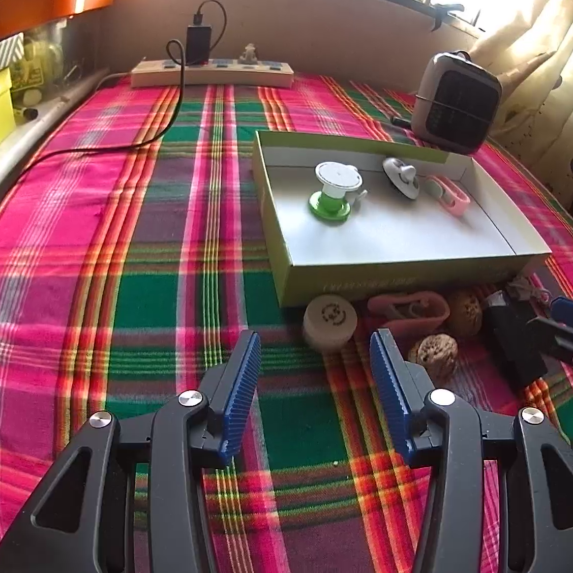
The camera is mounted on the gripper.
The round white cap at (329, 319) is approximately 3 cm in width.
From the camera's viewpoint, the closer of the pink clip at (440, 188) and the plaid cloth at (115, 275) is the plaid cloth.
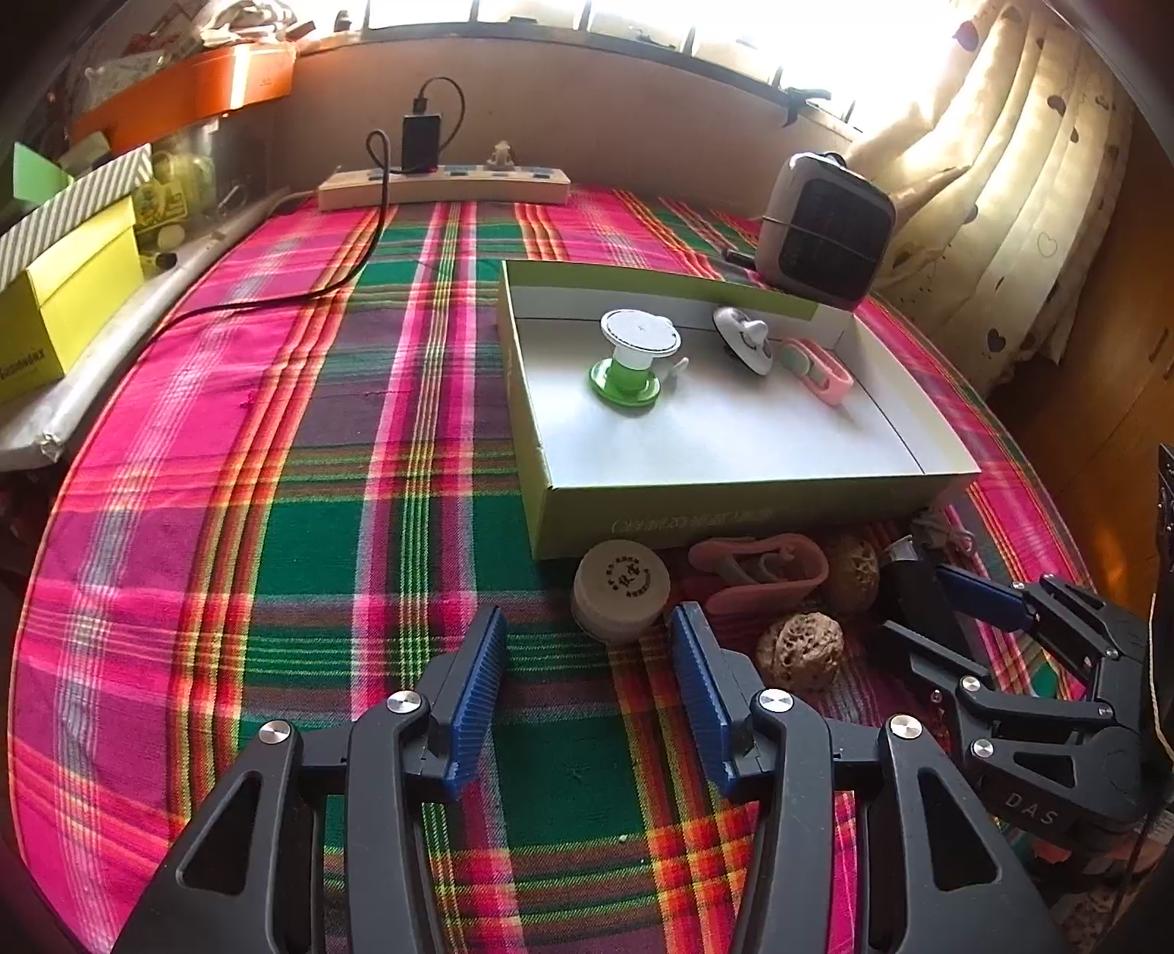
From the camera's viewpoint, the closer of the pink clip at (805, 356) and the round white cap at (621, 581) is the round white cap.
